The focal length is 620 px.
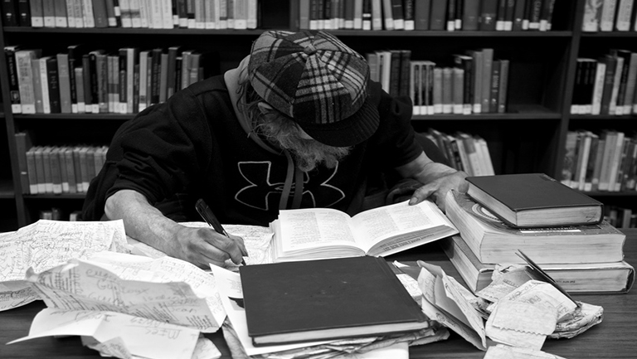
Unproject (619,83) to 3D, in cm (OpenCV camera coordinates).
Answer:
(138, -44, 286)

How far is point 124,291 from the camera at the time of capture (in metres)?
0.87

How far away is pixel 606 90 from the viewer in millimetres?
2856

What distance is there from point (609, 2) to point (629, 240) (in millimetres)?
1697

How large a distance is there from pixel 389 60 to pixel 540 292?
1.89 metres

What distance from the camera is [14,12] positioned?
2.55m

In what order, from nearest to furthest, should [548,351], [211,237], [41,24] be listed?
1. [548,351]
2. [211,237]
3. [41,24]

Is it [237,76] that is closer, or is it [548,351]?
[548,351]

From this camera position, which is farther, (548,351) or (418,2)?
(418,2)

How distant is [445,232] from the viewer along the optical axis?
1.26 meters

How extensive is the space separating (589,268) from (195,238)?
28.5 inches

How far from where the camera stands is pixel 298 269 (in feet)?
3.43

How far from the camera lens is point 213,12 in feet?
8.55

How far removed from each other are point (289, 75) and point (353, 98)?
0.46 feet

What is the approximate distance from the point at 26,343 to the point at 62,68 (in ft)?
6.54

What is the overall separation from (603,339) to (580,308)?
2.3 inches

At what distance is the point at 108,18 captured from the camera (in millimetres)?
2593

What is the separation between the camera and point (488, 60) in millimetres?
2781

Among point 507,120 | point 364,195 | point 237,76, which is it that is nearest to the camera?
point 237,76

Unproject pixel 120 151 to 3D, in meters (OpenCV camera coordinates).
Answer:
(-0.51, -0.07, 1.58)

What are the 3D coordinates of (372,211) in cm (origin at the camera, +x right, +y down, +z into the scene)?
(12, 7, 140)

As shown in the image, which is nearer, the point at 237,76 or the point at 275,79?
the point at 275,79

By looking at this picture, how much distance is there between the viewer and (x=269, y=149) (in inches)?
62.9
